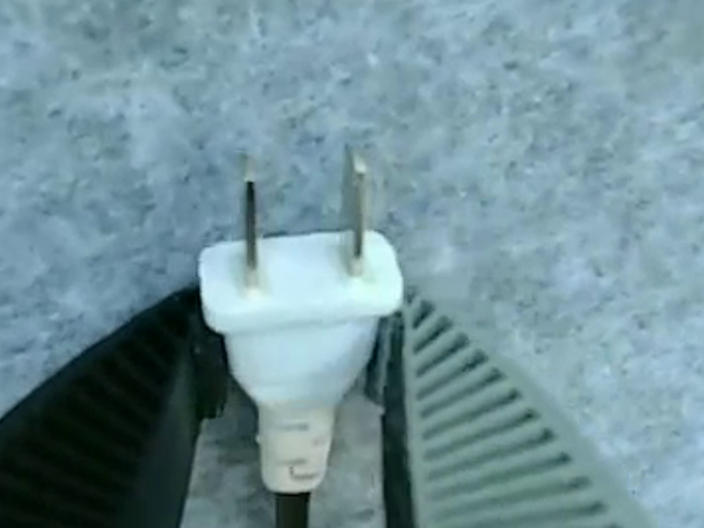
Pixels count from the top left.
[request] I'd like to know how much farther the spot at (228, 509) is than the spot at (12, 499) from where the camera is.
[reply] 0.054 m
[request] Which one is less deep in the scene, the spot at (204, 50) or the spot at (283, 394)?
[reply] the spot at (204, 50)
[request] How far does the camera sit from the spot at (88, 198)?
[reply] 0.100 m
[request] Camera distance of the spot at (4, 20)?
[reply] 0.085 m
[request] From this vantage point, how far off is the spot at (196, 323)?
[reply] 0.112 m
